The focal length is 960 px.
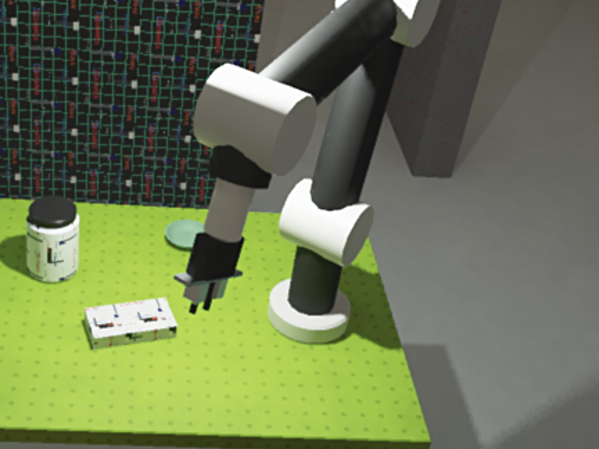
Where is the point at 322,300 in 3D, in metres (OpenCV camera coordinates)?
(0.034, 0.114, 1.455)

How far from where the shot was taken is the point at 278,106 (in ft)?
3.370

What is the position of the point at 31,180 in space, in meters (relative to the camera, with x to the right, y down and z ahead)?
(-0.776, -0.127, 2.717)

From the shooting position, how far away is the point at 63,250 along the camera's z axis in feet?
4.785

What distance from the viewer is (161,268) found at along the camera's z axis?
5.139 feet

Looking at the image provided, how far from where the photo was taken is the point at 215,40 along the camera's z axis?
254.0 centimetres

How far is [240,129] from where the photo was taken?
1037 mm

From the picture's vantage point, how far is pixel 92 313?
141.1 centimetres

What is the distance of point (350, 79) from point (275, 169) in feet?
0.961

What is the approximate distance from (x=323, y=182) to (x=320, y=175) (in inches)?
0.42

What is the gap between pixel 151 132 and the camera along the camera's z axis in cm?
267.6

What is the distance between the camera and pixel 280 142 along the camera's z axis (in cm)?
103.5
